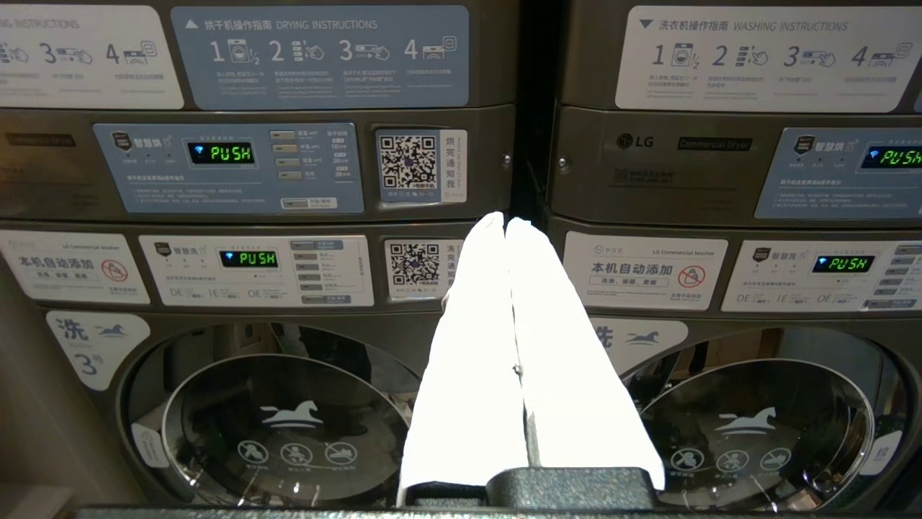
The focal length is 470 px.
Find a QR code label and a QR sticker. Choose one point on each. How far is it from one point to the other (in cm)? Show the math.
QR code label: at (421, 258), depth: about 60.1 cm
QR sticker: at (408, 152), depth: about 52.8 cm
Difference across the image: about 11.8 cm
Depth difference = 60.1 - 52.8 = 7.3 cm
Distance = sqrt(difference across the image^2 + depth difference^2) = sqrt(11.8^2 + 7.3^2) = 13.9 cm
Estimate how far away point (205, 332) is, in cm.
67.9
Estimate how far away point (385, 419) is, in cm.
76.9
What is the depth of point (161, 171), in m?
0.537
